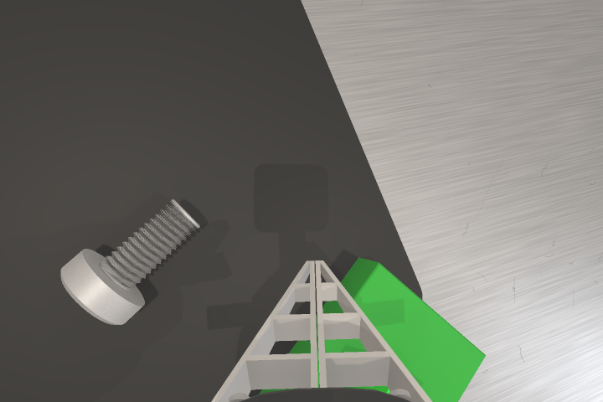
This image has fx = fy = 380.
1. How far does the hand need to go straight ahead to be even with the box located at <404, 332>? Measure in cm. No need to be exact. Digits only.
3
2. Check the distance from my fingertips to the point at <306, 219>. Measure in cm. No need to be exact. Digits only.
8
3. Is the bolt at a distance of less than 4 cm from the tips of the gripper fingers?
Nope.
4. Is the point at <262, 201> at a distance of less than 10 cm from the tips of the gripper fingers?
Yep.
